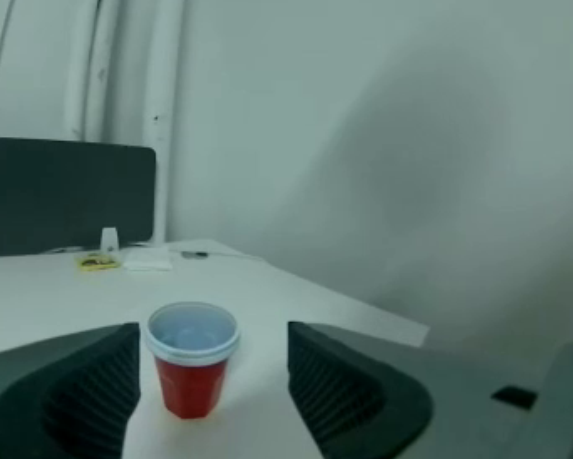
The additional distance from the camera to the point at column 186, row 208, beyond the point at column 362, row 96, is 10.9 inches.
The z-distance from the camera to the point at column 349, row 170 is 21.3 inches.
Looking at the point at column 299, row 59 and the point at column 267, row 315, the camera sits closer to the point at column 267, row 315.
